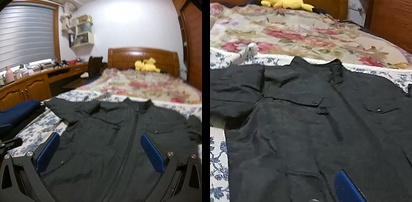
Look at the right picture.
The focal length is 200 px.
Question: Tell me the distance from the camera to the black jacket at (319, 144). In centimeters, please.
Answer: 31.4 cm or so.

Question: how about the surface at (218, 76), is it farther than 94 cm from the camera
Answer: nope

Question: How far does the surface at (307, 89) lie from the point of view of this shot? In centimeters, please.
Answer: Depth: 47.7 cm.

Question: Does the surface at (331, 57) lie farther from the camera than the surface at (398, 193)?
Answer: yep

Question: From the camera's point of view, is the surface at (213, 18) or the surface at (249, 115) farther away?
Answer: The surface at (213, 18) is further away.

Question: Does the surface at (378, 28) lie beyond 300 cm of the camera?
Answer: nope

